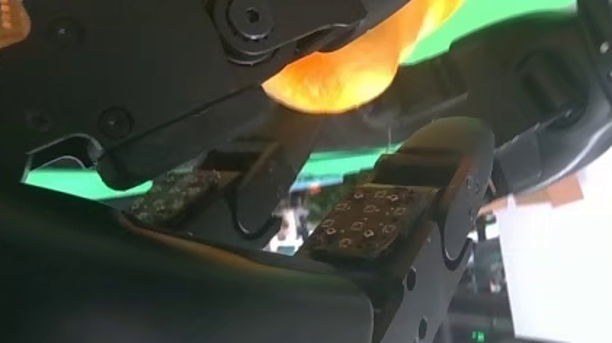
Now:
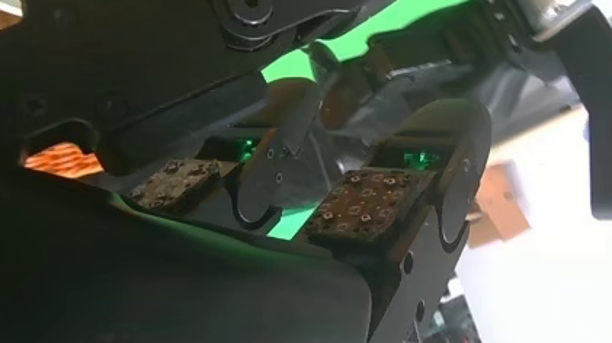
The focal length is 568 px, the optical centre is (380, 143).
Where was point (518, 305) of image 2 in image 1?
[553, 269]
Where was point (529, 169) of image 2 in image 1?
hidden
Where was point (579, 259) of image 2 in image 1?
out of view
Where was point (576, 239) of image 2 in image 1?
out of view
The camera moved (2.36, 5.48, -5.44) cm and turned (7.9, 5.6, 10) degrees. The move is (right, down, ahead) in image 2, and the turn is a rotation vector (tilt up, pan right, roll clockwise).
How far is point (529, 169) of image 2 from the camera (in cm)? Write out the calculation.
Same point in image 1: hidden, so can't triangulate
Depth by eye ≈ 250.7 cm
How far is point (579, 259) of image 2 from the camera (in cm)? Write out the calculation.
Same point in image 1: out of view, so can't triangulate
Depth by eye ≈ 243.6 cm
